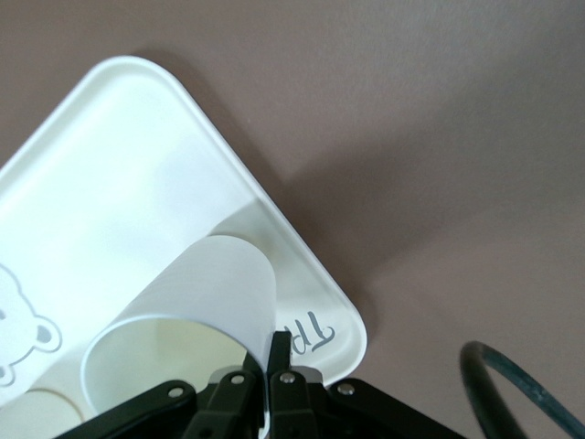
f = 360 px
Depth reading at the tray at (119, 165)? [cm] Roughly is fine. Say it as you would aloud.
twenty centimetres
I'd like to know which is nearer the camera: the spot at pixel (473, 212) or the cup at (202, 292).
the cup at (202, 292)
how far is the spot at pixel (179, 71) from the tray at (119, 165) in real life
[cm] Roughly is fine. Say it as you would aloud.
six centimetres
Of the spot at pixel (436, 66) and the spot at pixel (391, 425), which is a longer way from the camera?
the spot at pixel (436, 66)
